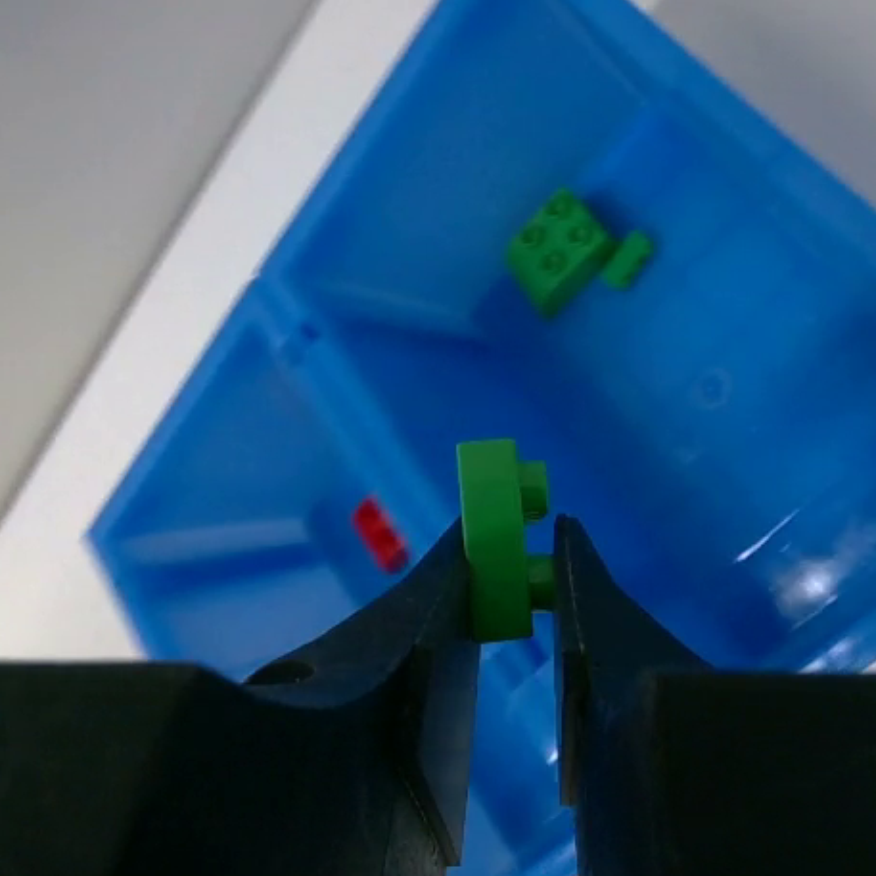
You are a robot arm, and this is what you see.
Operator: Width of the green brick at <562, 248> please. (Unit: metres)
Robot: The span of the green brick at <562, 248> from edge to edge is 0.044 m.
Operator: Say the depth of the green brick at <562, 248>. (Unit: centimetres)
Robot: The distance between the lens and the green brick at <562, 248> is 31.9 cm.
